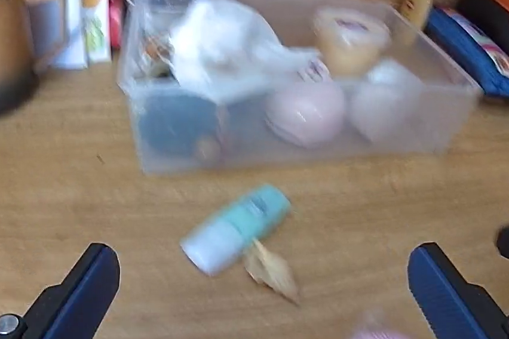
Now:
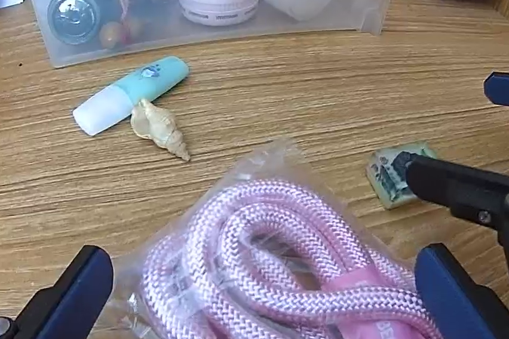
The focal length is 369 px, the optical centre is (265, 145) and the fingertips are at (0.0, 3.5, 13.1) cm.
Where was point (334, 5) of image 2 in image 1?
[407, 128]
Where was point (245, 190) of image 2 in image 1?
out of view
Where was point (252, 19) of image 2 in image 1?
[335, 140]
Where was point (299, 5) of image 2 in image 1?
[379, 131]
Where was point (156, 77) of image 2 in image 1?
[263, 215]
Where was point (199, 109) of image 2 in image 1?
[300, 247]
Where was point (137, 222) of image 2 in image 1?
out of view
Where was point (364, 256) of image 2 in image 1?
out of view
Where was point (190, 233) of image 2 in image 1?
out of view
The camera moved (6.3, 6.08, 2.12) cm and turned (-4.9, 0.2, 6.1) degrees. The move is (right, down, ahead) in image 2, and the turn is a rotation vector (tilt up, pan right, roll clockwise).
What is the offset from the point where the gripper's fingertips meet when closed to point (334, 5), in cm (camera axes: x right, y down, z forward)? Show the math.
Same point in image 1: (407, 128)
Lens distortion: too large to triangulate
Depth ≈ 25.7 cm
Right of the camera ≈ 5.1 cm
Down from the camera ≈ -10.4 cm
From the fingertips = (right, down, depth) − fingertips = (5.1, -10.4, 25.7) − (0.0, 3.5, 13.1) = (5.1, -13.9, 12.6) cm
Between the fingers? no
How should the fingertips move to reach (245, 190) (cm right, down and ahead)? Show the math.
Same point in image 1: out of view, so can't triangulate
Depth ≈ 12.9 cm
Right of the camera = (x − centre x) × depth / focal length = (245 − 265) × 12.9 / 369 = -0.7 cm
Down from the camera = (y − centre y) × depth / focal length = (190 − 145) × 12.9 / 369 = 1.6 cm
From the fingertips = (right, down, depth) − fingertips = (-0.7, 1.6, 12.9) − (0.0, 3.5, 13.1) = (-0.7, -1.9, -0.2) cm
Between the fingers? no
